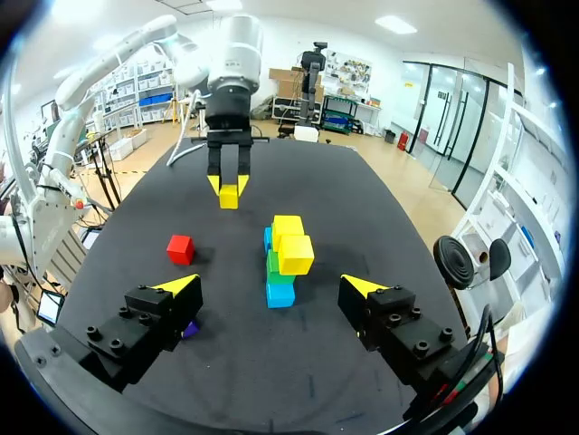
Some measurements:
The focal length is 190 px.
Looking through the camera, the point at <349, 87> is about 3.6 m away.
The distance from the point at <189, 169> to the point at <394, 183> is 2.6 m.
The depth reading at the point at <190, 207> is 0.3 m.
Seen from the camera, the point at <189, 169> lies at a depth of 0.5 m.
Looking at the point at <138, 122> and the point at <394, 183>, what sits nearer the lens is the point at <394, 183>.
